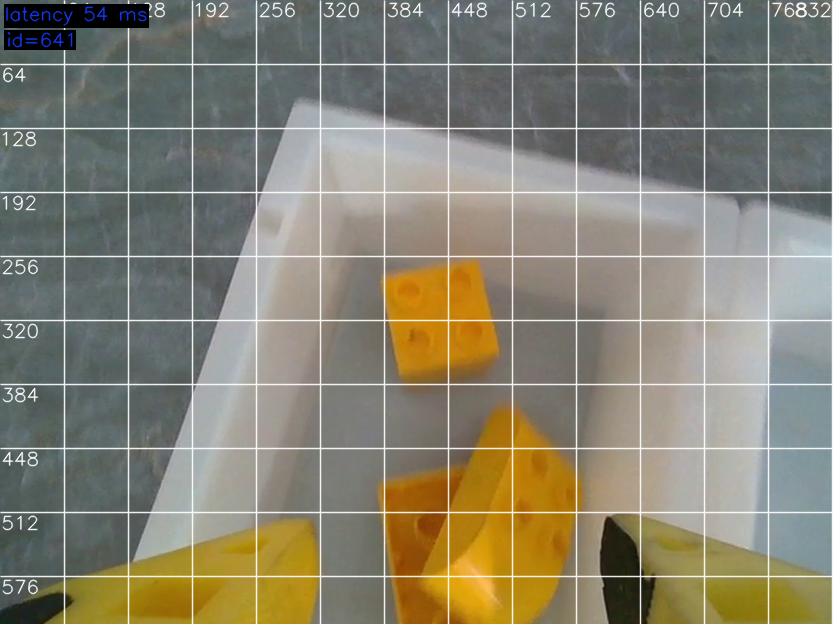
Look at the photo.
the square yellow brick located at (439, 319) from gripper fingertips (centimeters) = 9
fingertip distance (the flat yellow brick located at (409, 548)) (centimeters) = 8
